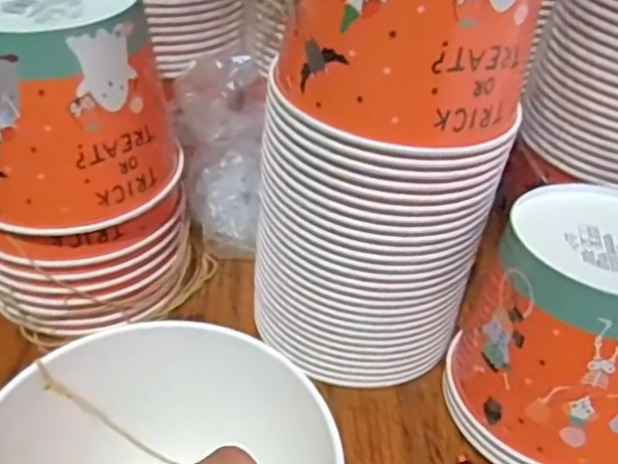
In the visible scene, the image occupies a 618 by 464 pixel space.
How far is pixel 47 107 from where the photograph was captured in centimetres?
40.9

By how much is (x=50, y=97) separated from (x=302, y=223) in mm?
189

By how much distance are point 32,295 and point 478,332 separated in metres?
0.323

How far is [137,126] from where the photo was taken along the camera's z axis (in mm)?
452

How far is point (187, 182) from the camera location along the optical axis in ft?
2.006

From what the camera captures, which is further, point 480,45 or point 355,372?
point 355,372

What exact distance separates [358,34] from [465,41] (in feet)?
0.183

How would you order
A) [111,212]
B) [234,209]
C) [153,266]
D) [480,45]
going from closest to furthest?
1. [480,45]
2. [111,212]
3. [153,266]
4. [234,209]

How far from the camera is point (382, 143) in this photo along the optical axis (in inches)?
14.85

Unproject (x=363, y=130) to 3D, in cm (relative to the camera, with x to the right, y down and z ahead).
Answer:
(3.1, -5.7, 37.5)

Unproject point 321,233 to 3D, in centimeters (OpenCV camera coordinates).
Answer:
(1.0, 0.1, 48.5)

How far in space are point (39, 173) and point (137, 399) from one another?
181 mm

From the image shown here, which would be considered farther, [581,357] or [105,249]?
[105,249]

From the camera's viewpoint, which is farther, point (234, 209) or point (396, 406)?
point (234, 209)

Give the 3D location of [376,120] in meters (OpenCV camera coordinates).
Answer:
(0.038, -0.062, 0.370)

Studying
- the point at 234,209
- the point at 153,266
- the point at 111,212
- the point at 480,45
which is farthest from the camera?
the point at 234,209

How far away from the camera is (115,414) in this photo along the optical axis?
330 millimetres

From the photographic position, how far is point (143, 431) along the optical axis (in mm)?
332

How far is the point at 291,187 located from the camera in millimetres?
476

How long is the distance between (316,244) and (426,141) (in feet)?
0.475

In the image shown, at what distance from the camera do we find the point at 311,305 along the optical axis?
1.669 feet

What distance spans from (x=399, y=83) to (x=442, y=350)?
227 mm

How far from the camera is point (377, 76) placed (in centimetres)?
35.6
